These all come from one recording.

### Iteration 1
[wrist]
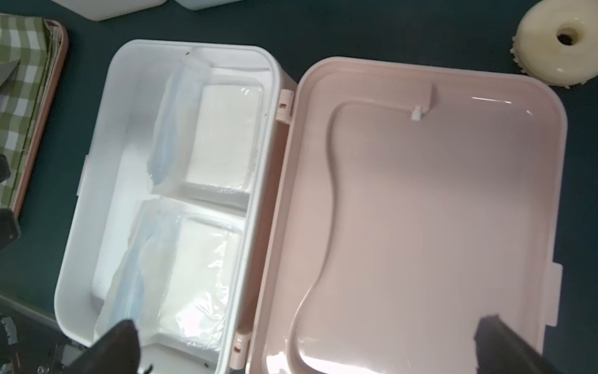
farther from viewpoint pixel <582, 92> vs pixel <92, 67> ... pixel <92, 67>
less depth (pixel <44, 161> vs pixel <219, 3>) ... pixel <219, 3>

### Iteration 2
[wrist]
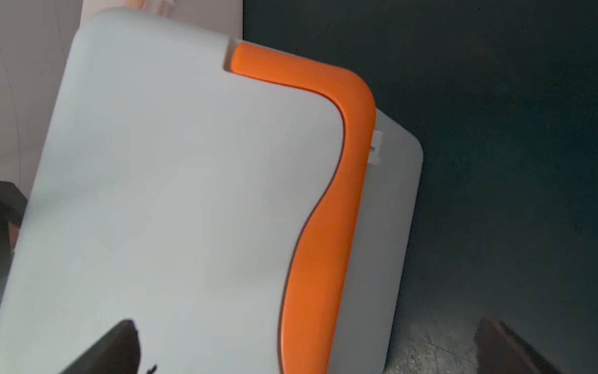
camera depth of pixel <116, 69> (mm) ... 172
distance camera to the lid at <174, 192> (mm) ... 174
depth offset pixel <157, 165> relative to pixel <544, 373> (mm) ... 98
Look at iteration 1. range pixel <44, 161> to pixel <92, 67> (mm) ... 142
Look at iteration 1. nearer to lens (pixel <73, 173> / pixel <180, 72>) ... pixel <180, 72>
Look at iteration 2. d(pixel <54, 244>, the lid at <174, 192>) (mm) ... 71
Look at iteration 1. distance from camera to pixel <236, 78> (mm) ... 259
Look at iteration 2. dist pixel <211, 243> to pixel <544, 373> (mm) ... 138
